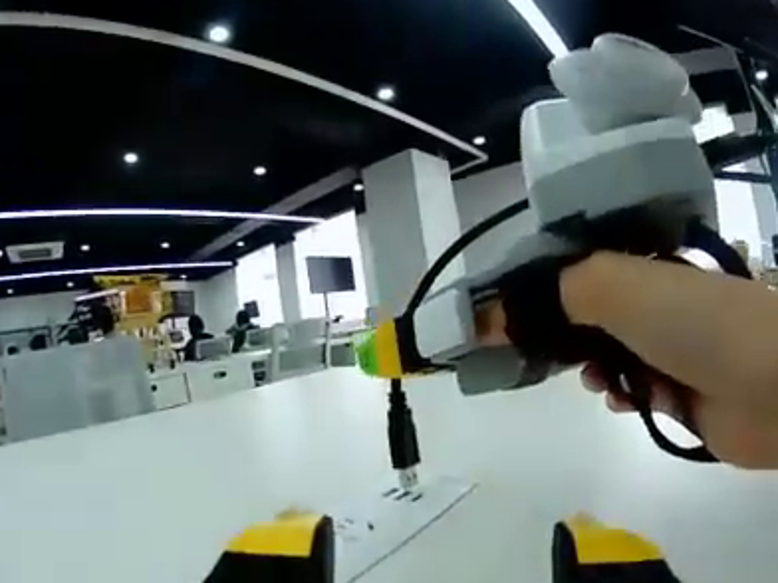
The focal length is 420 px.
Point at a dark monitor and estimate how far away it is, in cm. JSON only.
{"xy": [330, 276], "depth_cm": 399.3}
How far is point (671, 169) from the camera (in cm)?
11.4
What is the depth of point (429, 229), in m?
4.14
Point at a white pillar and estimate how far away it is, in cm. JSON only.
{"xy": [413, 219], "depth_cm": 411.0}
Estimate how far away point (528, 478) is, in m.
0.23
